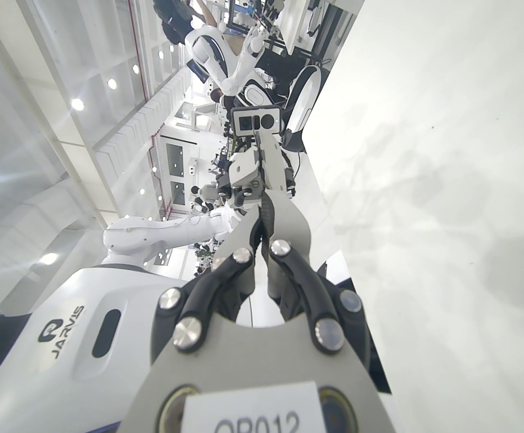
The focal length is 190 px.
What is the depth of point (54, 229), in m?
4.314
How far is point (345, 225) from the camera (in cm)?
30.4
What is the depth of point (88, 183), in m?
4.424
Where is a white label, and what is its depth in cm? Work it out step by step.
Location: (292, 408)
Opposite edges: (184, 407), (320, 407)
Apparent span = 320 - 184 = 136 px
True span ~ 3.3 cm
Distance from the camera = focal length * true span / apparent span = 190 * 3.3 / 136 = 4.6 cm
